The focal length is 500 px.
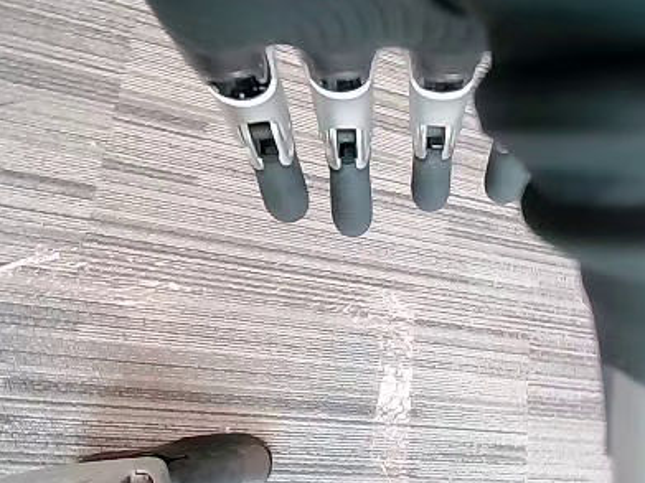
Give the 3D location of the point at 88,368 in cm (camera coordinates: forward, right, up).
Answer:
(52.0, -23.1, -12.9)

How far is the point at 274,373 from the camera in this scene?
0.550 metres

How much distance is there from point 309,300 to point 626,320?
523 millimetres

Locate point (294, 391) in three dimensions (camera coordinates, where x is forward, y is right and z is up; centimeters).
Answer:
(55.0, -3.1, -16.8)

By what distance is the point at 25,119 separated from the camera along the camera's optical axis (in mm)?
562

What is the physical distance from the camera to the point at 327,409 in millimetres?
552

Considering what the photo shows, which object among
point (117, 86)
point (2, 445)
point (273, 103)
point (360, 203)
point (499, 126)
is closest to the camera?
point (499, 126)

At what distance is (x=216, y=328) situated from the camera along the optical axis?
0.550m

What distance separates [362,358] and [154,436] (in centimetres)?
23.2

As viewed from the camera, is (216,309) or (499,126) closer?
(499,126)

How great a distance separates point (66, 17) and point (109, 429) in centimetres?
43.6

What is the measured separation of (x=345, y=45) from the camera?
8.0cm

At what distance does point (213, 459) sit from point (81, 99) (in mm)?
398

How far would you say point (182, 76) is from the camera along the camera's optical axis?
60.5 cm

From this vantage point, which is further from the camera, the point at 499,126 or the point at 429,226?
the point at 429,226

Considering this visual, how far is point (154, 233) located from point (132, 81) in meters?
0.169

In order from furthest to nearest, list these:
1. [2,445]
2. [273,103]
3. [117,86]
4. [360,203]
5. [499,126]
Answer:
[117,86] > [2,445] > [360,203] > [273,103] > [499,126]

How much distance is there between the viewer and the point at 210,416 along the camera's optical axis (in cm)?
52.8

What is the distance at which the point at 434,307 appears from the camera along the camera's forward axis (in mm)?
604

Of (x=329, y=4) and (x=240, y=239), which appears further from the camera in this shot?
(x=240, y=239)

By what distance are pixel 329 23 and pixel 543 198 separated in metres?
0.040

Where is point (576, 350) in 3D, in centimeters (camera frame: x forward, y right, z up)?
(63.2, 34.6, -14.7)

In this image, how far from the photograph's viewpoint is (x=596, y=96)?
48mm
